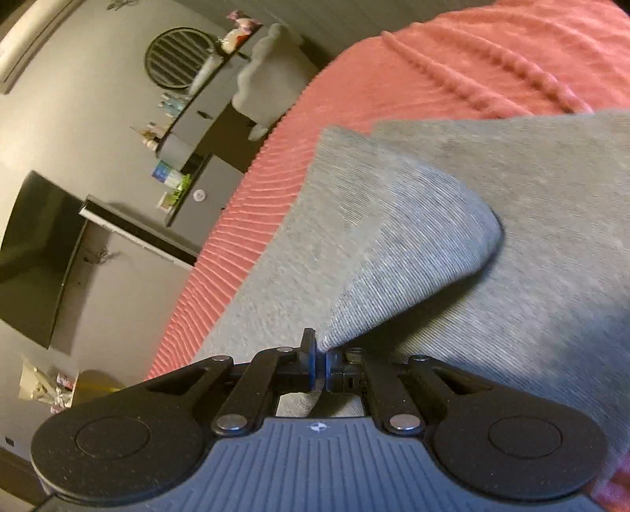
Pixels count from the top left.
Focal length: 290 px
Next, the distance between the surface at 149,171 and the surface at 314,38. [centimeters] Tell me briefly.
Looks like 115.8 cm.
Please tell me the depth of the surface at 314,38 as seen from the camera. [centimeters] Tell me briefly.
Estimated at 111.1 cm.
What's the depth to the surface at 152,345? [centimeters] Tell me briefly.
175.7 cm, roughly.
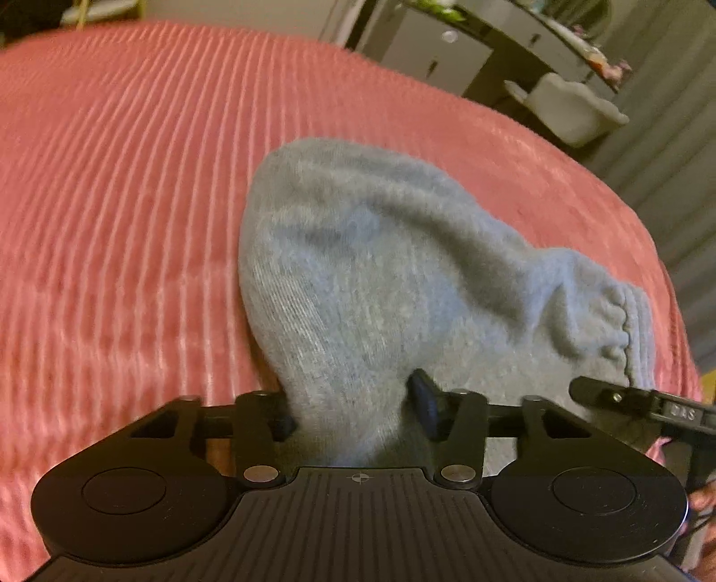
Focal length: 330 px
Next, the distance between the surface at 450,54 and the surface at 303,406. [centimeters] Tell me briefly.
Looks like 152.0 cm.
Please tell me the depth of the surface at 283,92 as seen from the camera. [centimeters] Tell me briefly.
Estimated at 29.0 cm.
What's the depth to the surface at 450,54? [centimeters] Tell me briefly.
112.0 cm, roughly.
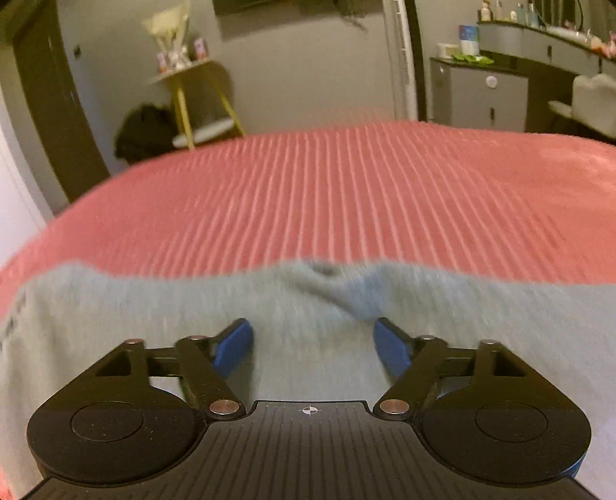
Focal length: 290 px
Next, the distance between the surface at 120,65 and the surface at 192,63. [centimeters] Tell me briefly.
Looks like 91.8 cm.
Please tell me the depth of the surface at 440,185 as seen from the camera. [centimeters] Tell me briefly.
Estimated at 26.5 cm.
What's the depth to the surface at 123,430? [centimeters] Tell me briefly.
4.5 cm, roughly.
